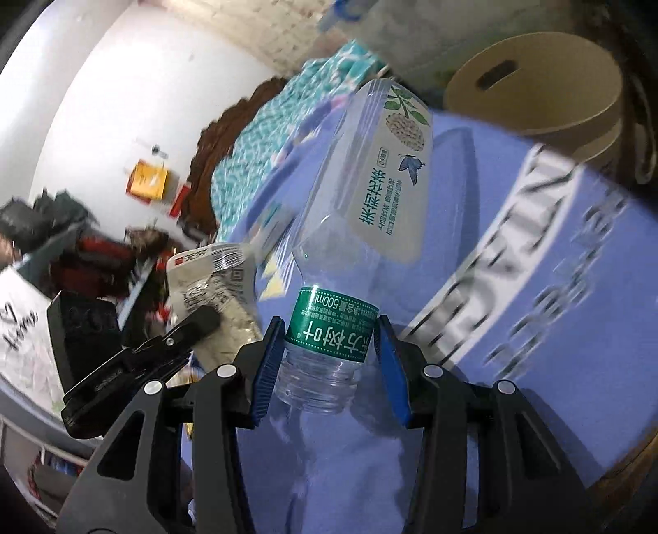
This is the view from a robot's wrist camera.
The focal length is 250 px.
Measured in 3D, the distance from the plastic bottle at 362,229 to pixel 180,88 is 2597 millimeters.
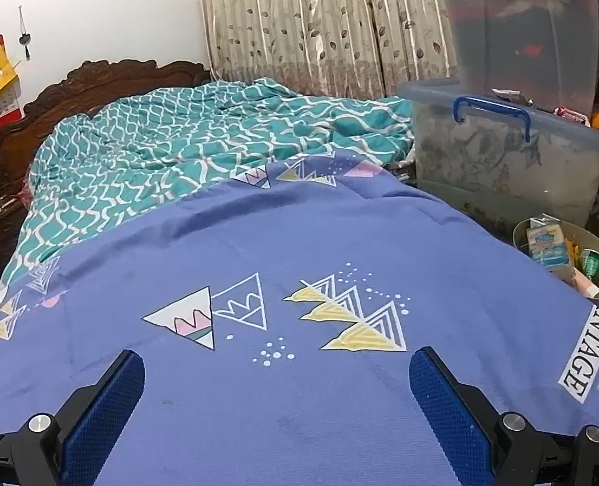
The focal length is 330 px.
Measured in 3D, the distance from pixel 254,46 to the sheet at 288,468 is 2056 millimeters.
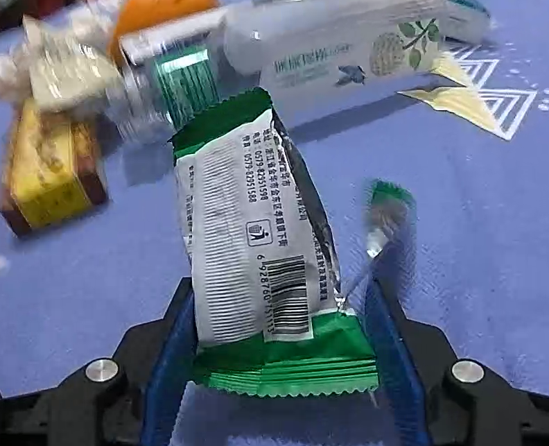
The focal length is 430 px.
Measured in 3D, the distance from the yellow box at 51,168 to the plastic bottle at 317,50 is 157 millimeters.
